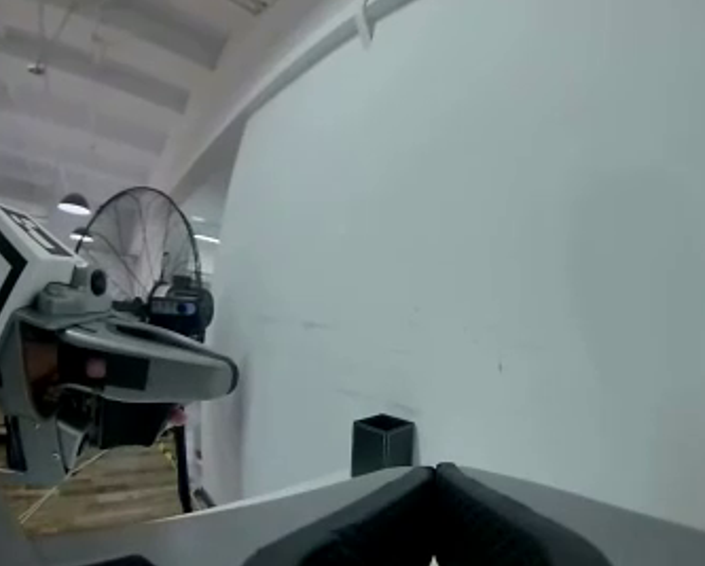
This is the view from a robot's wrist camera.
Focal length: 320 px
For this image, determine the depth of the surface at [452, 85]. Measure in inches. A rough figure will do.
28 in, roughly.
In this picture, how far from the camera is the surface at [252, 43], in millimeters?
It's about 2263 mm away.
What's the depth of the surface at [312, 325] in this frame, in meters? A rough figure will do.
The depth is 0.96 m.
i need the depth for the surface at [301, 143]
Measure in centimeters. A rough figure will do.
125 cm or so.
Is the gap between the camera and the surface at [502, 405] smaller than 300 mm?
No.
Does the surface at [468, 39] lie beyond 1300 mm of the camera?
No.
